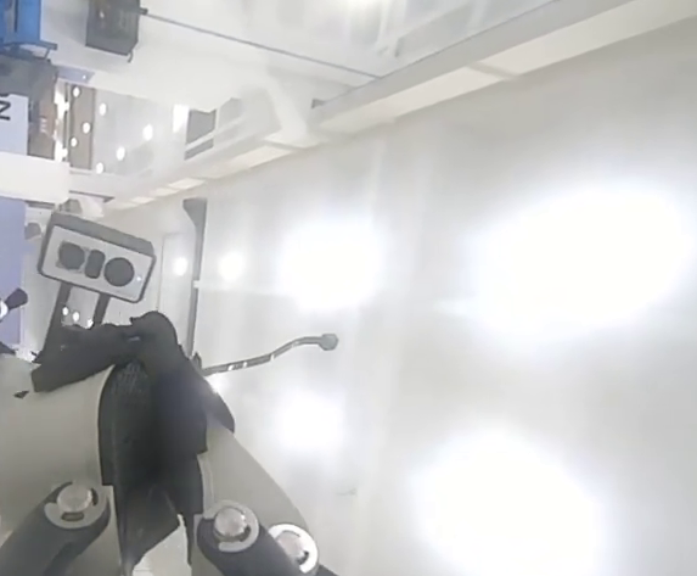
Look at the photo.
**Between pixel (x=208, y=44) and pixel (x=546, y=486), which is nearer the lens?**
pixel (x=546, y=486)

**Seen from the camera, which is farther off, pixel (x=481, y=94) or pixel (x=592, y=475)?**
pixel (x=481, y=94)

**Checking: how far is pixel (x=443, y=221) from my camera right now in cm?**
517

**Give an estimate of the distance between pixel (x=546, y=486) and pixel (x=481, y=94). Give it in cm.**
313

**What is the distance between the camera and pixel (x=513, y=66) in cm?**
516

